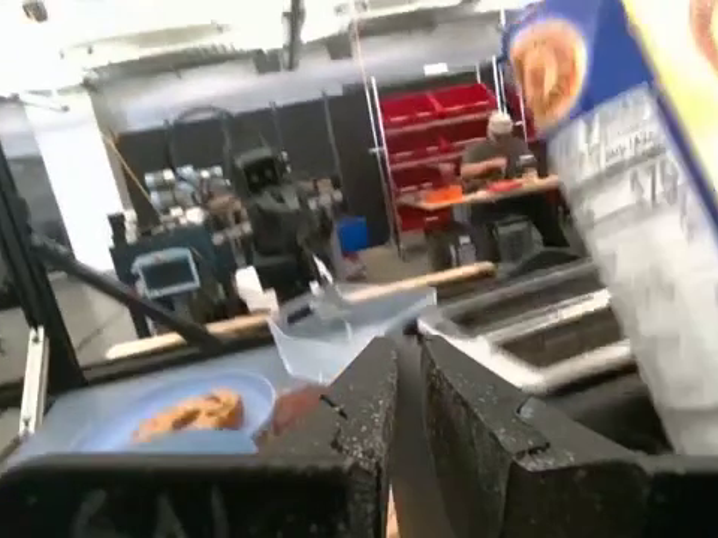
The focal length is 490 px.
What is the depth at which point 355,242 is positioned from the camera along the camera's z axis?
164.34 inches

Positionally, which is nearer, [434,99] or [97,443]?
[97,443]

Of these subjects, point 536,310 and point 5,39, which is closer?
point 536,310

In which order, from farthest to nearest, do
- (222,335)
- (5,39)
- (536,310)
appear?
(5,39), (222,335), (536,310)

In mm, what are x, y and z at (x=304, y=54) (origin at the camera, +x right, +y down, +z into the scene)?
(-478, -1871, 4209)

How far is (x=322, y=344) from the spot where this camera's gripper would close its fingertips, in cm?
45.5

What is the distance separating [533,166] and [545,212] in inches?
13.08

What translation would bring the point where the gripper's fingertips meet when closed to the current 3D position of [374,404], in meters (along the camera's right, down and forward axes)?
(-0.008, 0.001, -0.038)

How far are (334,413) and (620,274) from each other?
0.095m

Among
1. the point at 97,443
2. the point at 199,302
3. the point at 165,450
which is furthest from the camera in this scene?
the point at 199,302

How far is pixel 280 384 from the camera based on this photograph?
599mm

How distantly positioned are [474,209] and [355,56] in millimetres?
1997

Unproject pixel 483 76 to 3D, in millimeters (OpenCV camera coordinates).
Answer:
(1113, -1715, 4313)

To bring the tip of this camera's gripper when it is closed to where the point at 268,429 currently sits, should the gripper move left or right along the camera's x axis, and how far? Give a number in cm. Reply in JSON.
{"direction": "left", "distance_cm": 9.4}

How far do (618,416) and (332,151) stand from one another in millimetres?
4210

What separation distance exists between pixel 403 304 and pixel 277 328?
0.560 ft

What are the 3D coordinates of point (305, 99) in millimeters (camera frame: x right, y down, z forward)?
(-465, -1480, 4218)

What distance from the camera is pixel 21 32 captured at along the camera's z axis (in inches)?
156.43

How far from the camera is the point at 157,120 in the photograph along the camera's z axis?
4160 millimetres

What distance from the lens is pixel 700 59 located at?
12.2 cm

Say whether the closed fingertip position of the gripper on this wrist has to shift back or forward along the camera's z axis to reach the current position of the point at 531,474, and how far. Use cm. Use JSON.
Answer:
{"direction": "back", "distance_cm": 5.6}

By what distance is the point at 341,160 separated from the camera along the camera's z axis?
13.832 feet

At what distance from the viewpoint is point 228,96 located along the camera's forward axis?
4178 millimetres

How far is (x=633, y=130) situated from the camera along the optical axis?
0.397ft

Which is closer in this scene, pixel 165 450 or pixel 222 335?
pixel 165 450

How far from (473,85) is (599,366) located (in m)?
4.567

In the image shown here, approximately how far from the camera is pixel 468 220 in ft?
10.276
